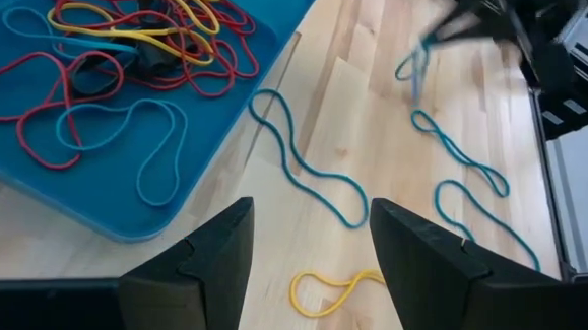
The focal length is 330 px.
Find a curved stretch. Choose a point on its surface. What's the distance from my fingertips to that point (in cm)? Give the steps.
Where the fingertips would meet: pixel (314, 211), depth ≈ 11.0 cm
Curved stretch: pixel (352, 225), depth ≈ 27.0 cm
Ahead = object depth − fingertip depth = 27.0 − 11.0 = 16.0 cm
Right of the fingertips ≈ 4.6 cm
Down from the fingertips ≈ 4.0 cm
Distance = √(ahead² + right² + down²) = √(16.0² + 4.6² + 4.0²) = 17.1 cm
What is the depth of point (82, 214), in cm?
18.7
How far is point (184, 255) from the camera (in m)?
0.066
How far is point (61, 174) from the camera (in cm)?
19.7
